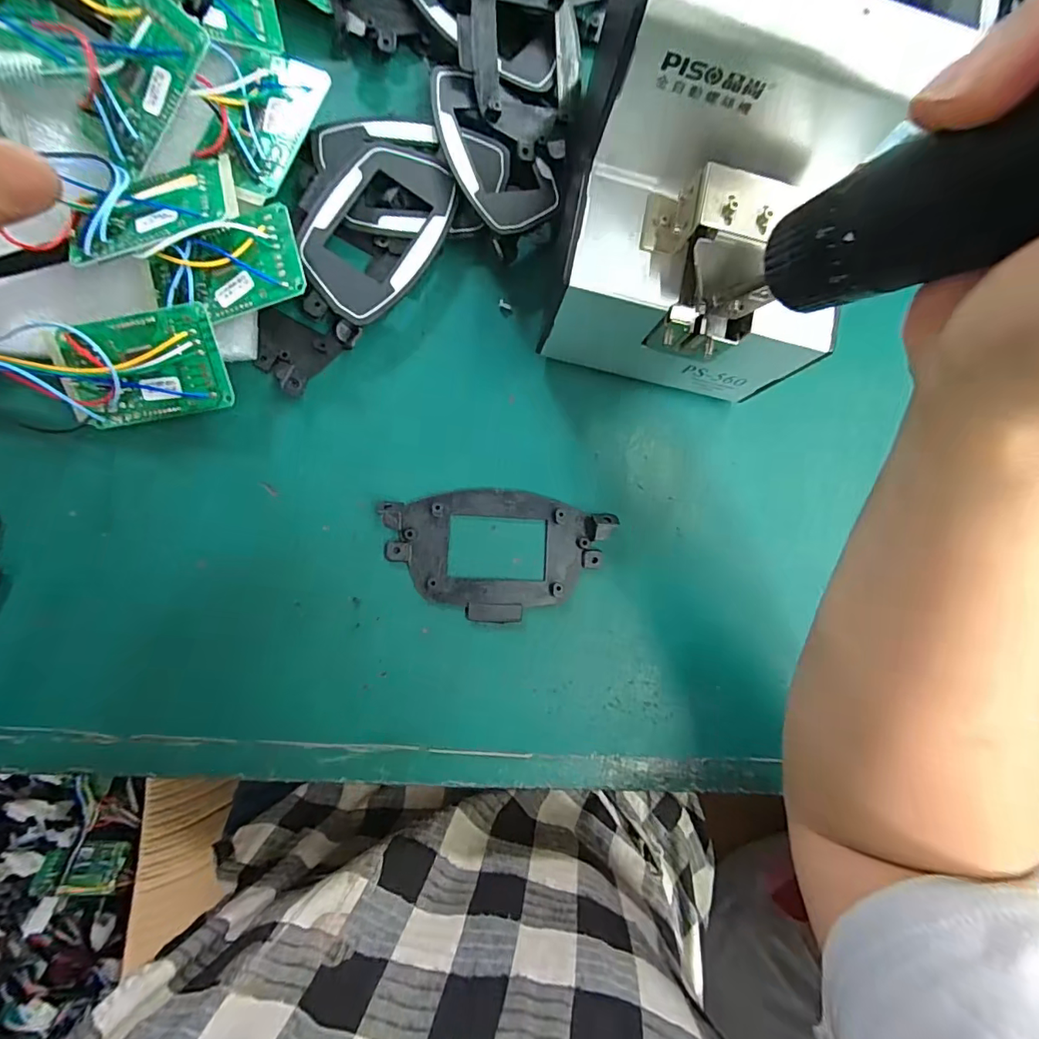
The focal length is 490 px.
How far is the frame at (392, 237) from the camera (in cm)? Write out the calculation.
Endpoints: (434, 157), (328, 309)
Real size ≈ 10.0 cm
Apparent size = √((434 - 328)² + (309 - 157)²) = 185 px
Distance from the camera = focal length · real size / apparent size = 490 · 10.0 / 185 = 26.5 cm
